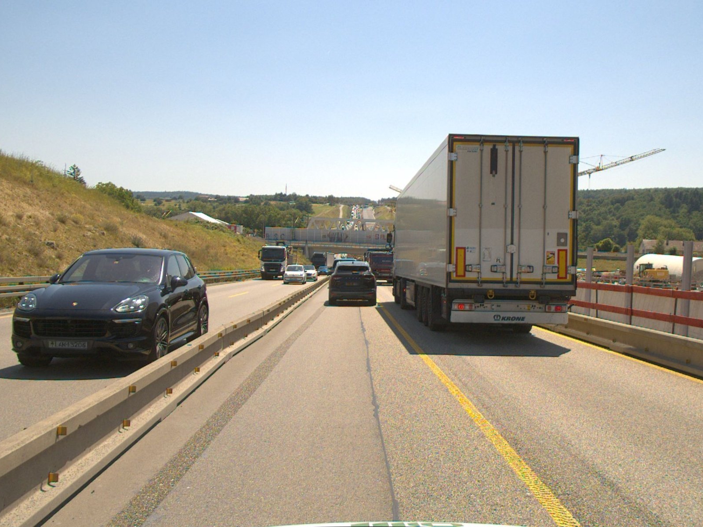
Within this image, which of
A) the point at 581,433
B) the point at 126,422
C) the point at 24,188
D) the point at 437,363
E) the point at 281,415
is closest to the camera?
the point at 126,422

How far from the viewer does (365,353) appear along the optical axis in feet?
39.9

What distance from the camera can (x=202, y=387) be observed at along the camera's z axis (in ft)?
28.7

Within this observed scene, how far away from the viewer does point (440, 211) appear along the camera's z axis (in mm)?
15227

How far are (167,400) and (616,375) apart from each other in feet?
20.9

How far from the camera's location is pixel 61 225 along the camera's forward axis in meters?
45.6

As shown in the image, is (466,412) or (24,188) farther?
(24,188)

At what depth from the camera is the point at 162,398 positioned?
23.1 ft

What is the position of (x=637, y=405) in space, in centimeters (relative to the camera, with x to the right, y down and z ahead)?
(318, 151, 781)

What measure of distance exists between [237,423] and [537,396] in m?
3.62

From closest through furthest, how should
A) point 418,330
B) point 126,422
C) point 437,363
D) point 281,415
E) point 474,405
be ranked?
point 126,422
point 281,415
point 474,405
point 437,363
point 418,330

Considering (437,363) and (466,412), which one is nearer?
(466,412)

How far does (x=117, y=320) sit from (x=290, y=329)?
6501 millimetres

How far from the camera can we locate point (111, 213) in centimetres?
6248

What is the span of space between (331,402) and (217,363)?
8.71 ft

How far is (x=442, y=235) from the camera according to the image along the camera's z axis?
1467 centimetres

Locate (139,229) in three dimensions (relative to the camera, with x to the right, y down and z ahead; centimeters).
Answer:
(-1909, -288, 6426)

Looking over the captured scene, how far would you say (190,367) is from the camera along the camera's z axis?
847cm

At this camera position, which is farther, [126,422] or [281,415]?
[281,415]

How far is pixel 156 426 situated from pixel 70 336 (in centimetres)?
412

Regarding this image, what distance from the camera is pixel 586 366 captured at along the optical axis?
11.0 meters

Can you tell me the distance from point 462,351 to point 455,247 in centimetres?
190

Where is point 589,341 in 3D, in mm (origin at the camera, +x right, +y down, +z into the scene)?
(4973, 1556, 14707)
